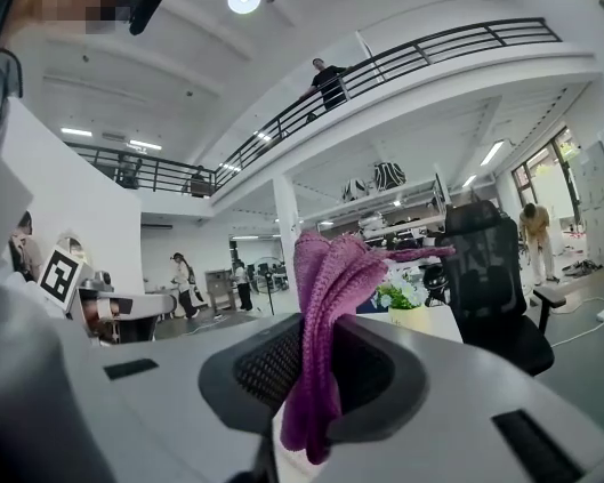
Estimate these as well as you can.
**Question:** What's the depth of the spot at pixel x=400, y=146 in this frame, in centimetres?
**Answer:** 241.0

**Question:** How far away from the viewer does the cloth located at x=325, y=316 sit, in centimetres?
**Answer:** 9.1

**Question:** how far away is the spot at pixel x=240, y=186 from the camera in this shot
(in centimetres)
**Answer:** 328.5

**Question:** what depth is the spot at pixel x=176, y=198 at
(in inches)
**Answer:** 139.7

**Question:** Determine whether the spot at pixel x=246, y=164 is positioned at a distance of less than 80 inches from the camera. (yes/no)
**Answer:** no

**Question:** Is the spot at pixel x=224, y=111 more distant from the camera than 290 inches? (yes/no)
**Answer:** no

